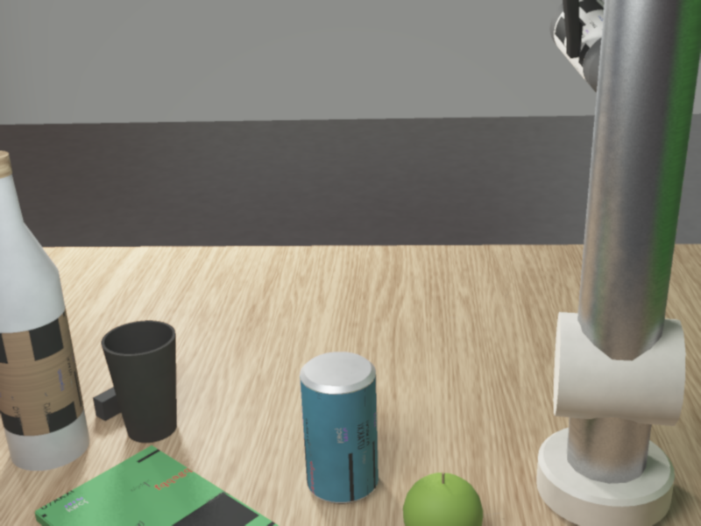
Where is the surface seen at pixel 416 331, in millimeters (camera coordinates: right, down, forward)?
(81, 84, 1059)

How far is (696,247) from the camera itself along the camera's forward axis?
1.265 metres

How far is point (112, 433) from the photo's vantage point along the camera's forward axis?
2.898 feet

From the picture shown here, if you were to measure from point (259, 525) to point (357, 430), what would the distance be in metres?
0.115

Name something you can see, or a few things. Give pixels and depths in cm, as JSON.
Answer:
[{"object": "cup", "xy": [144, 377], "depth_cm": 82.7}, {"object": "can", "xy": [340, 426], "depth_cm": 73.4}, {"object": "block", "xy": [106, 404], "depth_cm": 89.9}]

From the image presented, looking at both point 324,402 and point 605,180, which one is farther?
point 324,402

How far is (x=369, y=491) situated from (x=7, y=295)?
1.185 ft

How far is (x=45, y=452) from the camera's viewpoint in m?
0.824

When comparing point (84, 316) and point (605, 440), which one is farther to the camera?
point (84, 316)

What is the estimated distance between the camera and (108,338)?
2.799 feet

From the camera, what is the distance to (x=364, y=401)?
0.734 m

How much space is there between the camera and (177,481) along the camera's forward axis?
0.792 m

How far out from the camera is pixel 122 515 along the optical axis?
2.469 ft

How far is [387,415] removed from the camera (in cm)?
89.8

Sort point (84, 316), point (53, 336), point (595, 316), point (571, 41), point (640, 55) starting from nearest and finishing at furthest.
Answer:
point (640, 55) < point (595, 316) < point (53, 336) < point (571, 41) < point (84, 316)

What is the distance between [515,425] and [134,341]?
1.292 ft

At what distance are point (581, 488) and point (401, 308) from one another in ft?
1.415

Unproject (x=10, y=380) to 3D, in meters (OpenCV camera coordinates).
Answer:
(-0.309, 0.107, 0.791)
